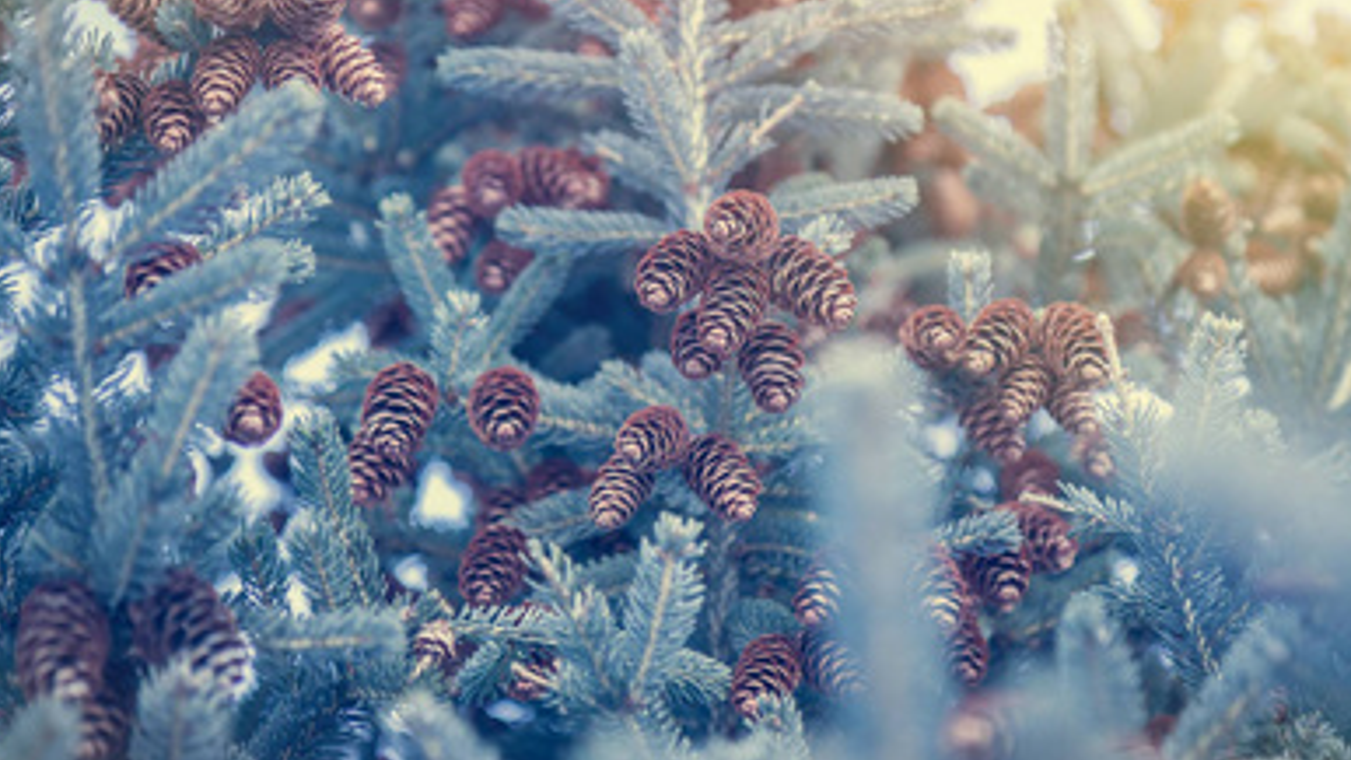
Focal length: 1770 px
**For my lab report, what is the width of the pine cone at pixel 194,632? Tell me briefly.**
0.9 inches wide.

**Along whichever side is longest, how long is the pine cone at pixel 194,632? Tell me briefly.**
Estimated 1.3 inches.

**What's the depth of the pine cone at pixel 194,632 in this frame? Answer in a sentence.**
The depth is 17.8 inches.

